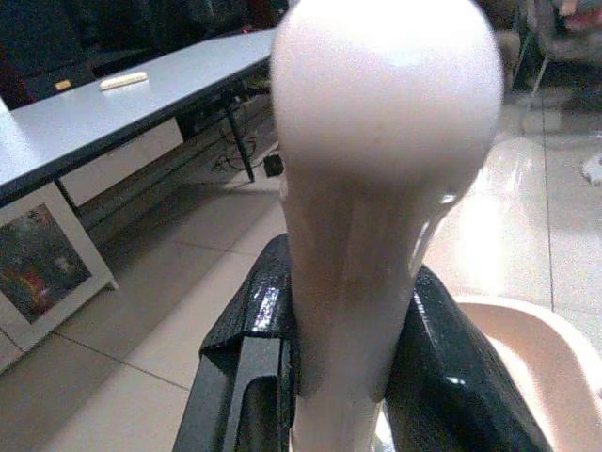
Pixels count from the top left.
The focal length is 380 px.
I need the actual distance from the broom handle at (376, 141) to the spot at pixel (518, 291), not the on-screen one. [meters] Somewhere around 1.108 meters.
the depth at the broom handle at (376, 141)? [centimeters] It's about 5.8 centimeters away.
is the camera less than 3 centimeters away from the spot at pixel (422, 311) no
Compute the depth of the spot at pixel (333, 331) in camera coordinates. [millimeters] It's 63 millimeters away.
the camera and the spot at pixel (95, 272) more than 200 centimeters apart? no
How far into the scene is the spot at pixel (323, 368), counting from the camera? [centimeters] 6.9 centimeters or so.
